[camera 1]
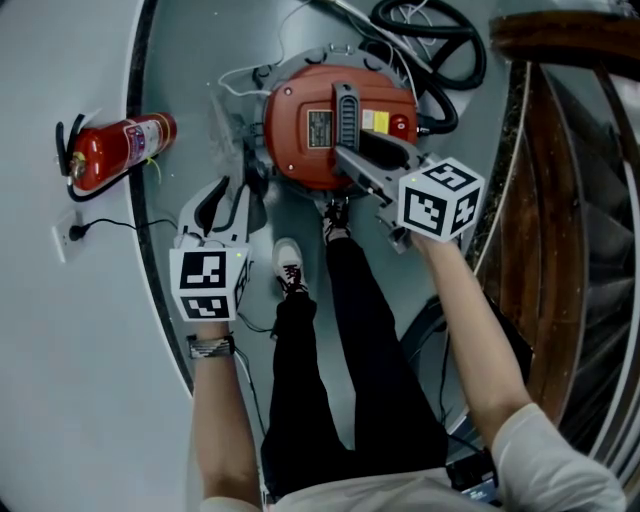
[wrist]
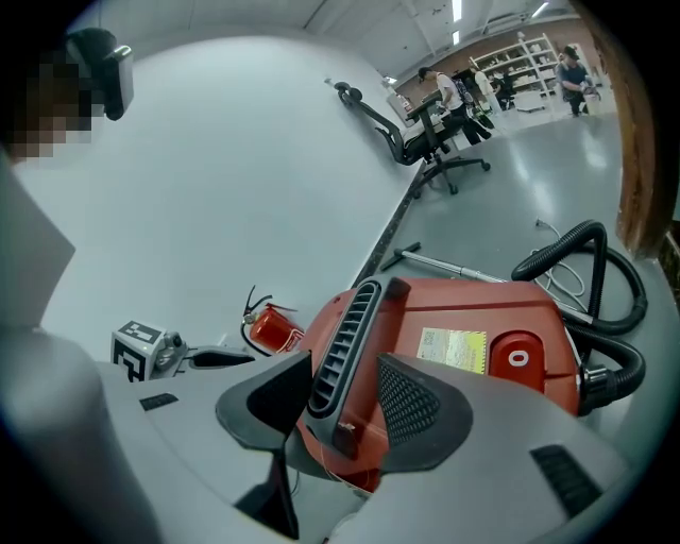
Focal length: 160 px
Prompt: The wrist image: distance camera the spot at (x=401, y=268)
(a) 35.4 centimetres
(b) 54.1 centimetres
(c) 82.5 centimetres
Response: c

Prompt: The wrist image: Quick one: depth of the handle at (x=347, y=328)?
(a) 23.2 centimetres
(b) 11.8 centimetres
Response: b

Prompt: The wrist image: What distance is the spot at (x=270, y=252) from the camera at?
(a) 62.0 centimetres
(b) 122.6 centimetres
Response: a

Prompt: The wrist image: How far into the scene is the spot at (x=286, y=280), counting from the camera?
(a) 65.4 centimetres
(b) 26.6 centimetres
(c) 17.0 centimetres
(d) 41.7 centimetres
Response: a

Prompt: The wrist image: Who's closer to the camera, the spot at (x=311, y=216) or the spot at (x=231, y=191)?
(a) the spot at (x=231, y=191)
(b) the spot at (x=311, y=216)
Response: a

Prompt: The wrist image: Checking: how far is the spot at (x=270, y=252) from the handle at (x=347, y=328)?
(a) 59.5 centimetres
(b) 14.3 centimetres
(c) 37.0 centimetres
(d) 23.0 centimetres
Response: a

